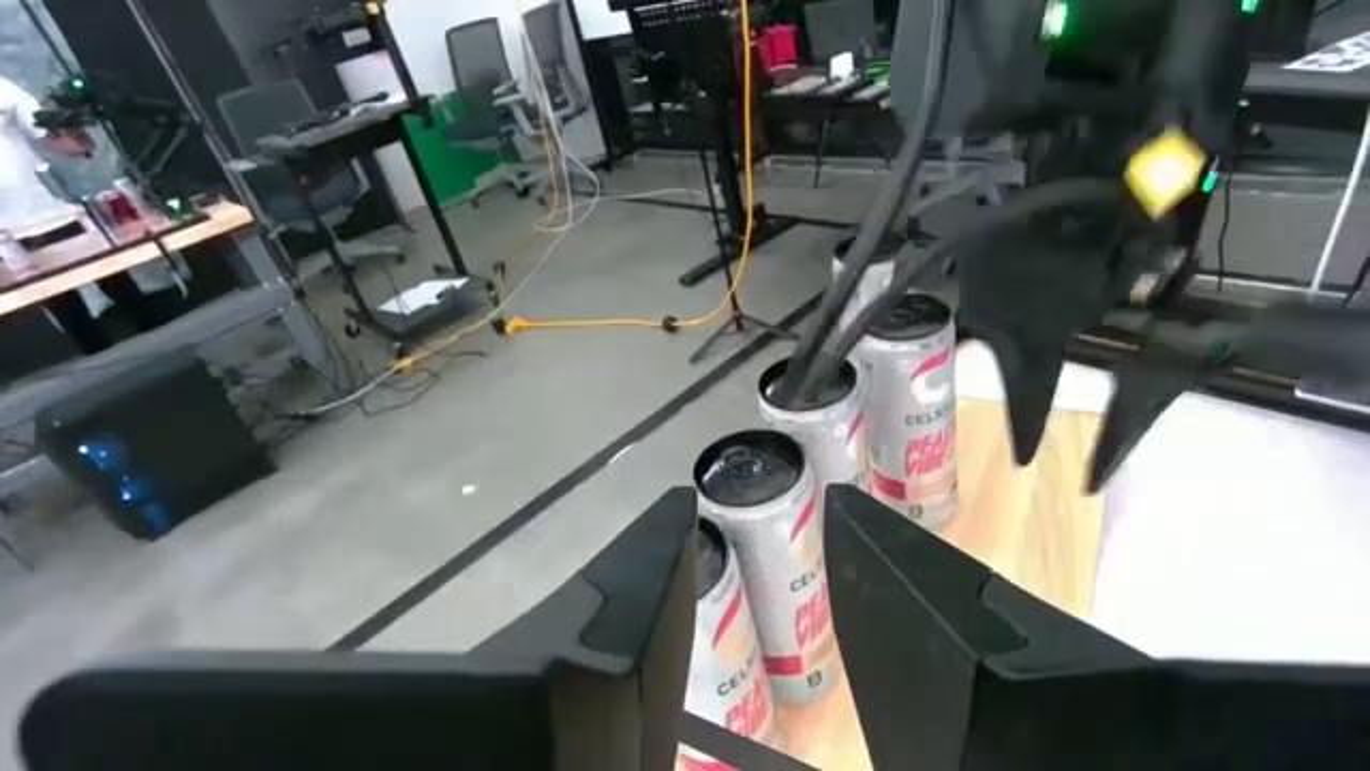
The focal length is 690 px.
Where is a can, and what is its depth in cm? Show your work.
Position in the image: (825, 420)
Endpoints: (771, 427), (863, 427)
Apparent size = 863 - 771 = 92 px
Physical size ~ 5.2 cm
Distance = focal length * physical size / apparent size = 690 * 5.2 / 92 = 39.0 cm
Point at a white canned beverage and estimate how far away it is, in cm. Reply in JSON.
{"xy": [754, 474], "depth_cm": 32.9}
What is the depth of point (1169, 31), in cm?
23.6
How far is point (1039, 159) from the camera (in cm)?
26.5
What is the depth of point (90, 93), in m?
2.31
